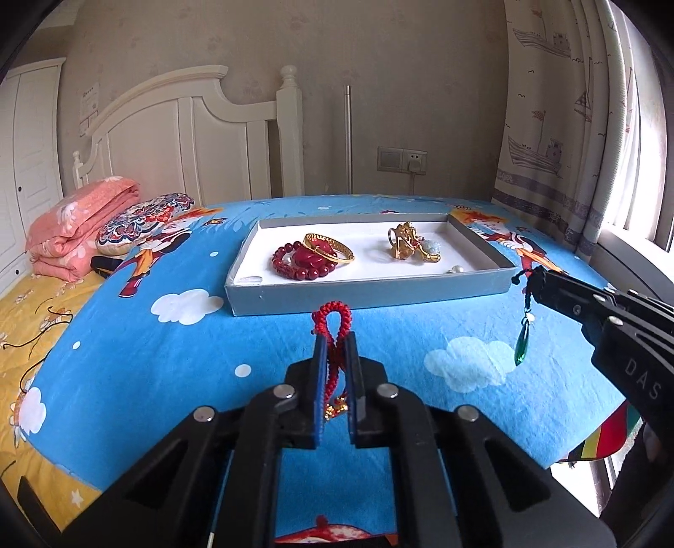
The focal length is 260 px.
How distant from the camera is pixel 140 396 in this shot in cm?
14.0

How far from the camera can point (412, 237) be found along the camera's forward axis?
29.2 cm

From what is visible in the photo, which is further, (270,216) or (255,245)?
(270,216)

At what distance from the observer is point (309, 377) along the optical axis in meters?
0.087

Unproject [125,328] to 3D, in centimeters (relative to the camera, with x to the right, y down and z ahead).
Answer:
(-21.8, 5.2, 20.1)

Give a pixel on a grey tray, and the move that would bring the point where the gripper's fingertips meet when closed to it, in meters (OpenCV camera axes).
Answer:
(371,290), offset (0.030, -0.024, 0.090)

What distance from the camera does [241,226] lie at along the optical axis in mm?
422

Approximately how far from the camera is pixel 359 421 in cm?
6.9

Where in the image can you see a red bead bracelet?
[294, 265]

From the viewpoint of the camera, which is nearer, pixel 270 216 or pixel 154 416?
pixel 154 416

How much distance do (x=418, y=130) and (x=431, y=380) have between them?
866 millimetres

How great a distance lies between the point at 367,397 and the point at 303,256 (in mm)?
211

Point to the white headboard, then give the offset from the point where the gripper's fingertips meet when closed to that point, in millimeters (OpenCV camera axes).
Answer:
[189,139], offset (-585, -586, 683)

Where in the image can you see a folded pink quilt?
(80, 227)

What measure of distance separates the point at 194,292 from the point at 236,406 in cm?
15.8

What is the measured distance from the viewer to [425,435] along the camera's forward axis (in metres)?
0.057

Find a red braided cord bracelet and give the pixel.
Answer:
(332, 324)

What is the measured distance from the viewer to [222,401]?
0.490 ft

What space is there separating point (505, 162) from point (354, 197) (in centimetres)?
46.3

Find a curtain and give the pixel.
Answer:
[560,126]

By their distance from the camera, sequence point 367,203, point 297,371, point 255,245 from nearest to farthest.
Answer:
point 297,371 → point 255,245 → point 367,203

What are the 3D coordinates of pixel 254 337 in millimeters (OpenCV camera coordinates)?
(-67, 49, 202)

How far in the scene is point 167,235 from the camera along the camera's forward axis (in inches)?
15.63
